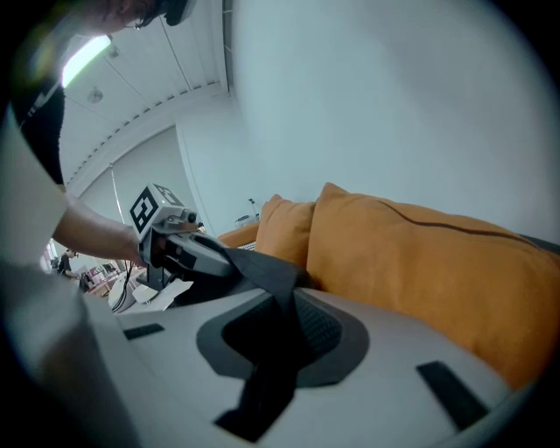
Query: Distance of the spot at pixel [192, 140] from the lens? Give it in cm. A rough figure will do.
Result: 159 cm, roughly.
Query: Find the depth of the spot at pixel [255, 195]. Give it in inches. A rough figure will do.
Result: Maybe 76 in.
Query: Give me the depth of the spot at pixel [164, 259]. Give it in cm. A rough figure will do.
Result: The camera is 15 cm from the spot at pixel [164, 259].
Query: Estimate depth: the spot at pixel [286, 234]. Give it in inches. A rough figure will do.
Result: Maybe 10 in.
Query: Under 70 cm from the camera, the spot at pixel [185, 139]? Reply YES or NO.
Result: NO
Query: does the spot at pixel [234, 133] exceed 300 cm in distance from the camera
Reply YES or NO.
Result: NO
